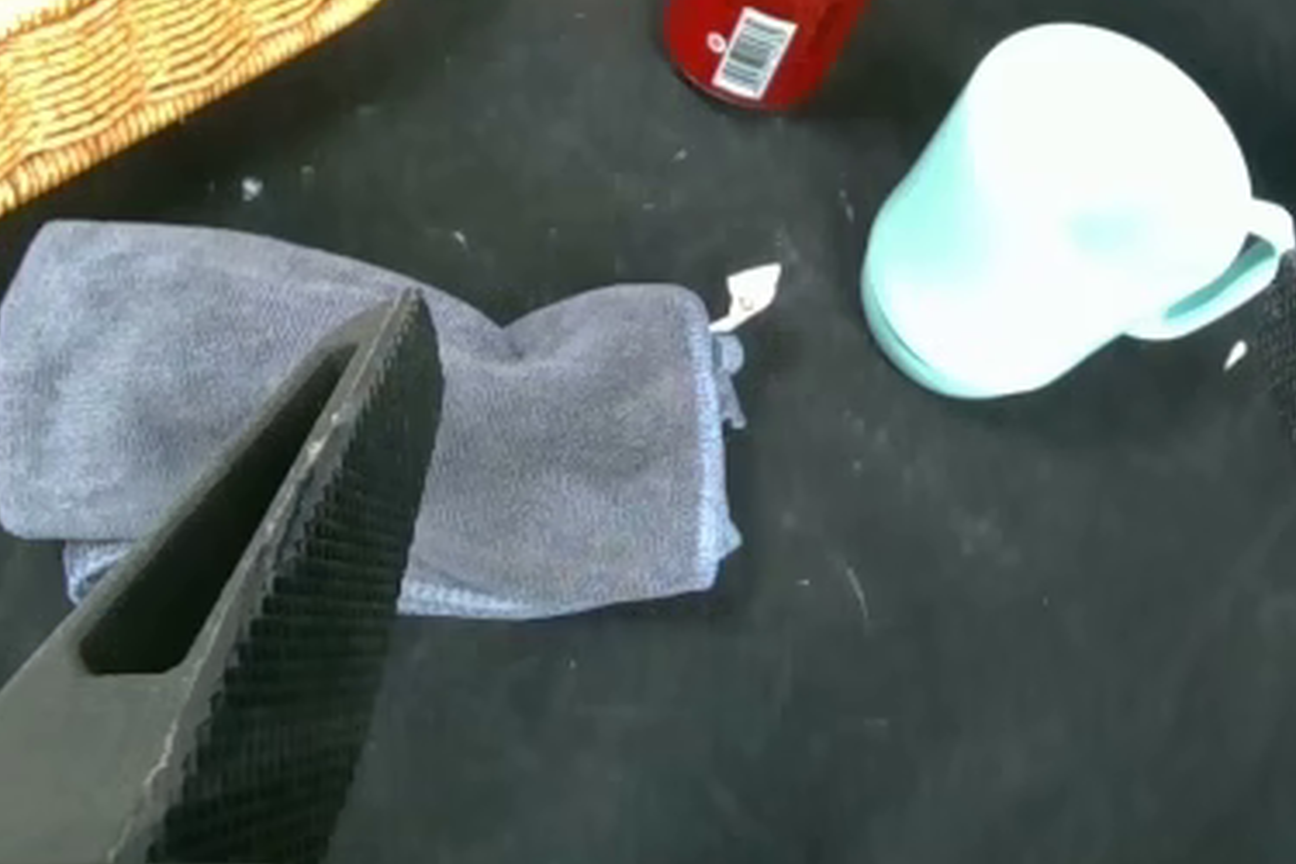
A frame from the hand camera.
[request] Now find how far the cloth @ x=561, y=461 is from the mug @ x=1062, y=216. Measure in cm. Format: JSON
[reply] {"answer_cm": 13.5}
